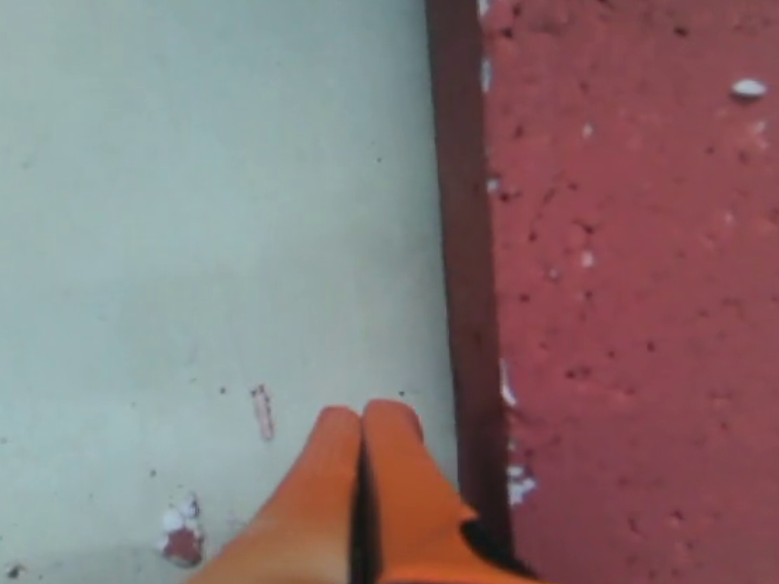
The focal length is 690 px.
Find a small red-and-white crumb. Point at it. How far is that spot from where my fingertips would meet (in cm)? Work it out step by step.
Where the fingertips would meet: pixel (365, 455), depth ≈ 12.0 cm
Small red-and-white crumb: pixel (260, 393), depth ≈ 14.3 cm
Ahead = object depth - fingertip depth = 14.3 - 12.0 = 2.3 cm
Right of the fingertips ≈ -2.2 cm
Down from the fingertips ≈ -0.7 cm
Total distance = √(ahead² + right² + down²) = √(2.3² + (-2.2)² + (-0.7)²) = 3.3 cm
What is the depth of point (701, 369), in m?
0.10
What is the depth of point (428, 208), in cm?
14.0
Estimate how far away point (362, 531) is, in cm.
10.0
